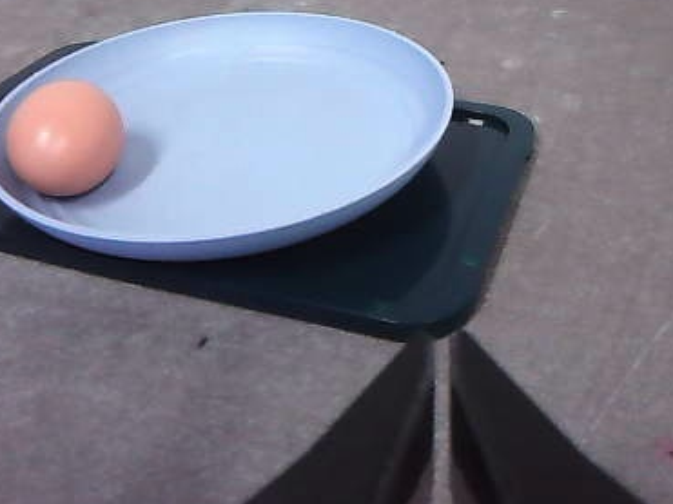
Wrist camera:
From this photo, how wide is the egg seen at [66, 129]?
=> Somewhere near 1.9 in.
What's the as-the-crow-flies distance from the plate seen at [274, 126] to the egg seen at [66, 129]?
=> ~3.8 in
